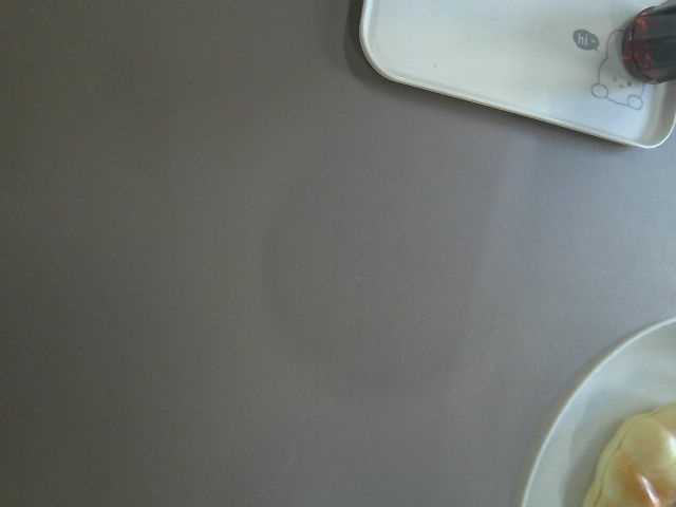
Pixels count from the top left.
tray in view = yes
